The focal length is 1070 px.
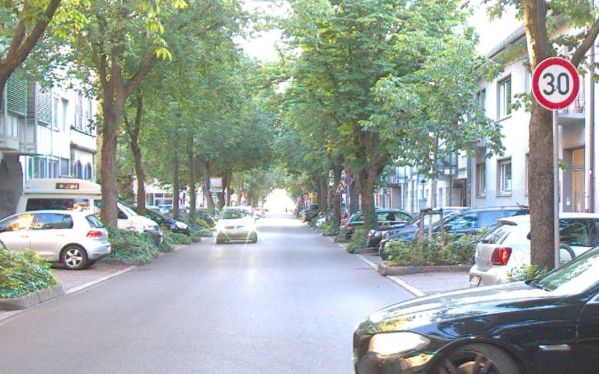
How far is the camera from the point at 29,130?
4360 centimetres

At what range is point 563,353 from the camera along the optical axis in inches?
270

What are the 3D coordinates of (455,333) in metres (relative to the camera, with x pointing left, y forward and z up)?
(-1.03, 7.01, -0.93)

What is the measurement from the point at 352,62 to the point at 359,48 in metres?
0.53

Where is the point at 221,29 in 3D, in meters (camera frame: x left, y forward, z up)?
(2.46, 35.09, 4.83)

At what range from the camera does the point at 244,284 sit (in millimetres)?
22270

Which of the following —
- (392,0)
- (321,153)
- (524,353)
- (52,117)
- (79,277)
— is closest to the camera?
(524,353)

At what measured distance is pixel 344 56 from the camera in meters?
39.9

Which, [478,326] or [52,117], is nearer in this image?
[478,326]

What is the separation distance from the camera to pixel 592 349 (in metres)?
6.90

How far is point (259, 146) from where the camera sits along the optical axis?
257 feet

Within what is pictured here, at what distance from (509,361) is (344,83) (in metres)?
32.8

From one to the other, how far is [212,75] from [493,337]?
34002 millimetres

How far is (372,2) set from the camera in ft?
116

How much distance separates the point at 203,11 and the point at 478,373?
25.1 m

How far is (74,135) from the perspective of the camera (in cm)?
5699

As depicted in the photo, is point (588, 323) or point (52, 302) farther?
point (52, 302)

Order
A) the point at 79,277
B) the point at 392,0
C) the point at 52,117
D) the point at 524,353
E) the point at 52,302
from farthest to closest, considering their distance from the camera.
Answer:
1. the point at 52,117
2. the point at 392,0
3. the point at 79,277
4. the point at 52,302
5. the point at 524,353

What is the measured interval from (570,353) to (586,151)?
25458 millimetres

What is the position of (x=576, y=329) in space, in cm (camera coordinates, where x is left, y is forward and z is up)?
(-185, 699, -91)

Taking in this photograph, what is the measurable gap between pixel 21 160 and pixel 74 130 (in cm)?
1099

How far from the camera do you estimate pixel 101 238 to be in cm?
2911
